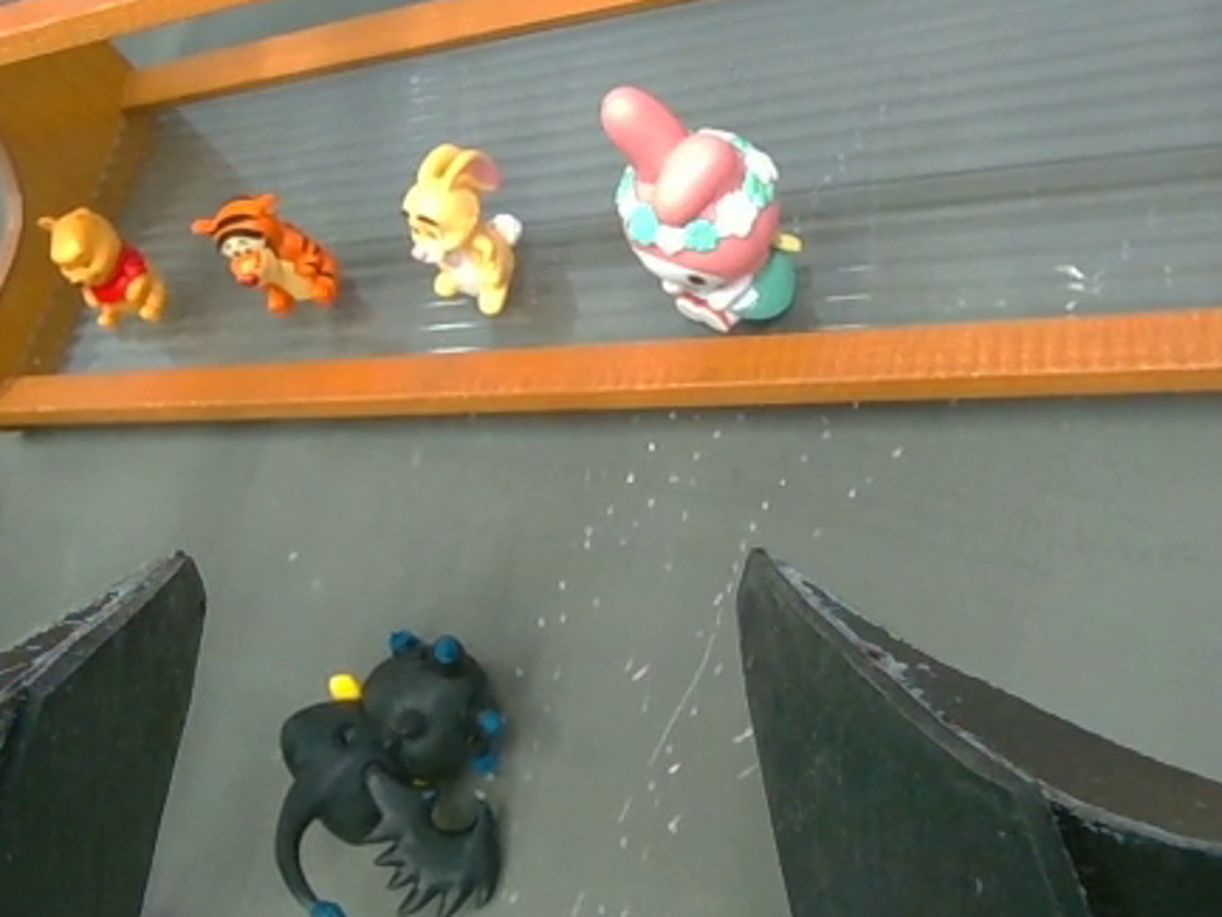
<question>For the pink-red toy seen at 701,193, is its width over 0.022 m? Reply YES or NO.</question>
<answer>YES.</answer>
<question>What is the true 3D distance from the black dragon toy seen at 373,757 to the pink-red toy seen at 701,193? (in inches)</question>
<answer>6.7</answer>
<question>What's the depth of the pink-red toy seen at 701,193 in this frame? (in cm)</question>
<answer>27.9</answer>
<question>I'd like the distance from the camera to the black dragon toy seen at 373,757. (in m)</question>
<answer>0.297</answer>
